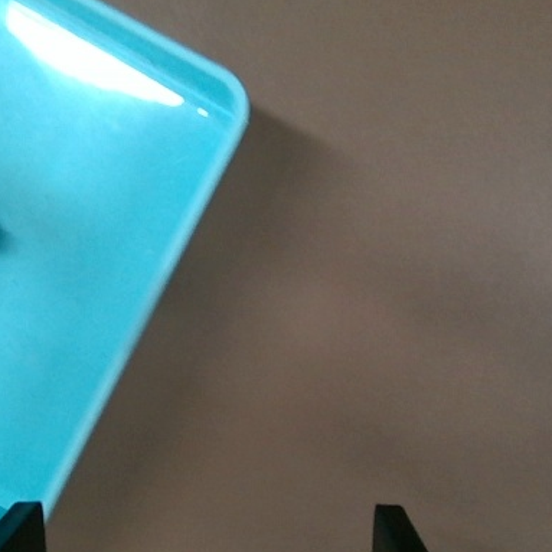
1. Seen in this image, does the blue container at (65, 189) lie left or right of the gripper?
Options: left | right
left
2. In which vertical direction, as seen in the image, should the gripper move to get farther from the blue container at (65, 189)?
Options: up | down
down
